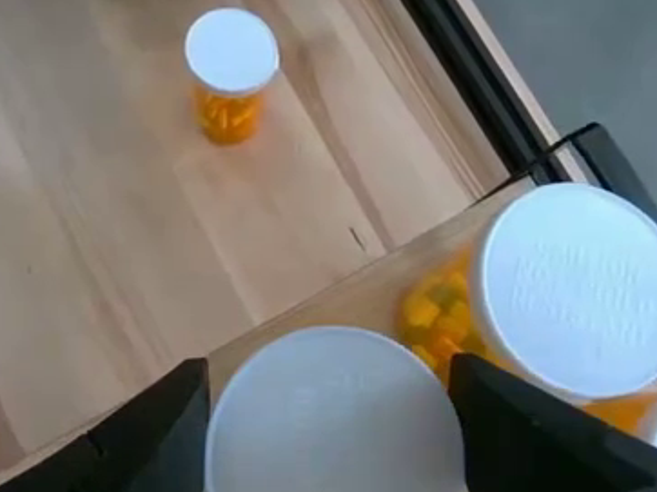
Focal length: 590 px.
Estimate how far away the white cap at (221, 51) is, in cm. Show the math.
Physical size ≈ 4.3 cm
Edge pixels: (186, 51), (278, 51)
Apparent size = 278 - 186 = 92 px
Depth = focal length · physical size / apparent size = 590 · 4.3 / 92 = 27.6 cm
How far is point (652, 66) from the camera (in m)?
1.443
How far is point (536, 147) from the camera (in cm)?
35.1
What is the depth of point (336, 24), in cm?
36.4
